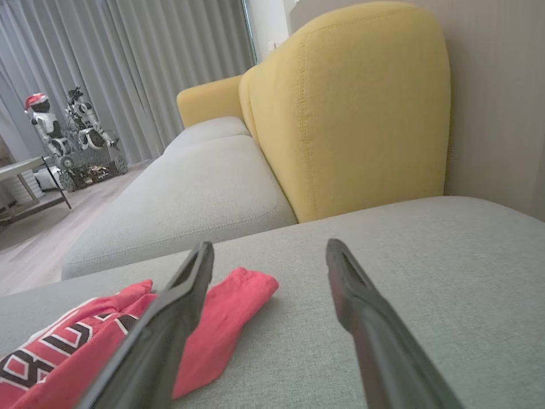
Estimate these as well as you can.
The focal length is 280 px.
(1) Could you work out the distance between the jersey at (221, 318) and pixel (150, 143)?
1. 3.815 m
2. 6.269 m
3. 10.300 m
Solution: 1
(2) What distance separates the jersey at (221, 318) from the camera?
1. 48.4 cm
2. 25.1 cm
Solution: 2
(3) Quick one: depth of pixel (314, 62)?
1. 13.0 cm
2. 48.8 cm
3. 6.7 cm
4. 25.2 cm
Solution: 2
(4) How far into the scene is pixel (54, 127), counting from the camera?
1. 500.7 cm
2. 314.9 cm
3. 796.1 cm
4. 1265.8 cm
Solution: 2
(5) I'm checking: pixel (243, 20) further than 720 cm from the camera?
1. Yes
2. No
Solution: 2
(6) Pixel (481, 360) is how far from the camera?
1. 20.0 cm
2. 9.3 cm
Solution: 1
